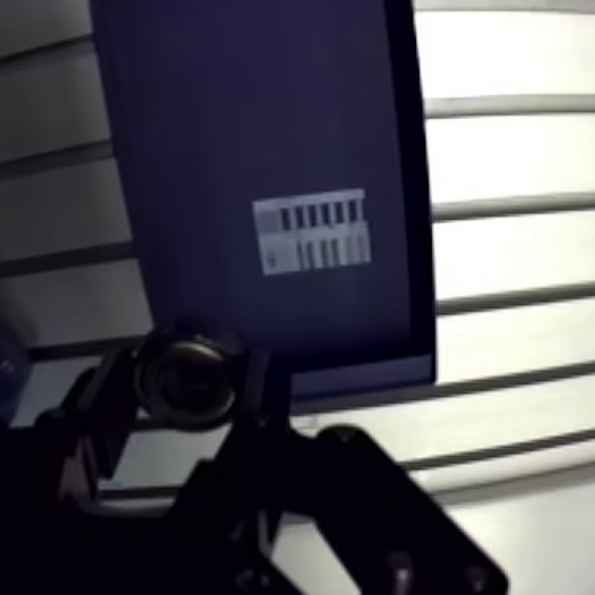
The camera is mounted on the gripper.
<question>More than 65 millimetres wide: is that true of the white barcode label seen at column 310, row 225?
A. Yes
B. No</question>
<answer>B.</answer>
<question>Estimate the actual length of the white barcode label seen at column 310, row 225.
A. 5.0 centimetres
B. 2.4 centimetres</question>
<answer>A.</answer>
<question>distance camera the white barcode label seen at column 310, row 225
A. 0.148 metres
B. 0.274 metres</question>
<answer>B.</answer>
